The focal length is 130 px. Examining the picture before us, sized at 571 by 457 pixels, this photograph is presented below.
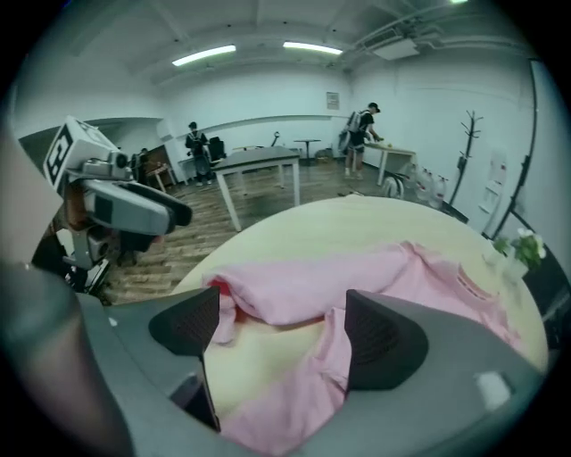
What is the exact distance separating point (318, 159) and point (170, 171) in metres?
4.86

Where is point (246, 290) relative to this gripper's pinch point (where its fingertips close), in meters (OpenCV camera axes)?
(-0.036, 0.026, 0.041)

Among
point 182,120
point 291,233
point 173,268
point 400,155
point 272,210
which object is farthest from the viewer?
point 182,120

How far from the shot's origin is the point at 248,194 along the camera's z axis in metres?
2.40

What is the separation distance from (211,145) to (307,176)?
293.4 cm

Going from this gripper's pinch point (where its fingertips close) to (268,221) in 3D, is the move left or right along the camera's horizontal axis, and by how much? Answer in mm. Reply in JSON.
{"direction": "left", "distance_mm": 32}

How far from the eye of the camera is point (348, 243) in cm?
26.8

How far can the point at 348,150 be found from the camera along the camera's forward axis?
248.2 centimetres

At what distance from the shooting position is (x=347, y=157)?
8.506 feet

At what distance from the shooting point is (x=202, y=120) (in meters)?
2.98

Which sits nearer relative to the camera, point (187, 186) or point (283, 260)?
point (283, 260)

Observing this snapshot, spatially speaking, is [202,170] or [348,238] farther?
[202,170]

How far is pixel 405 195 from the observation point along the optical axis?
6.286 ft

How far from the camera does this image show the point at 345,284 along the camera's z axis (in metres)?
0.16

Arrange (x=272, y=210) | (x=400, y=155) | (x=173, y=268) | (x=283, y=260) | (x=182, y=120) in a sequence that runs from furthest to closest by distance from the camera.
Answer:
(x=182, y=120)
(x=400, y=155)
(x=272, y=210)
(x=173, y=268)
(x=283, y=260)

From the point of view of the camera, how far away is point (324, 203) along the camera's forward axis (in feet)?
1.33

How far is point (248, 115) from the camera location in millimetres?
3187

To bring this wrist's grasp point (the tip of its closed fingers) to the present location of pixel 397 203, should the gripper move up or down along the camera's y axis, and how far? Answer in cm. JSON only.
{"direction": "up", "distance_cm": 12.2}

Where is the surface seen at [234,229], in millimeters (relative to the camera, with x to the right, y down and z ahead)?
(-596, 72, 1597)

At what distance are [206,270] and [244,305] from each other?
13.6cm

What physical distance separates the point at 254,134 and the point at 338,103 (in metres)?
2.81

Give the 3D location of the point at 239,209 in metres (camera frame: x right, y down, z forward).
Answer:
(-0.654, -0.221, 1.978)

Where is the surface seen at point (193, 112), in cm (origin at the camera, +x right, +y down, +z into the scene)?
(-256.7, -320.5, 276.2)

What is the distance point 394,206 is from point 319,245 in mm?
328

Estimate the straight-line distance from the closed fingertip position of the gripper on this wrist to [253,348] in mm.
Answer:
111

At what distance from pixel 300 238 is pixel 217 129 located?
456.0cm

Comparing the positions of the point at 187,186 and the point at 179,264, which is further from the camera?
the point at 187,186
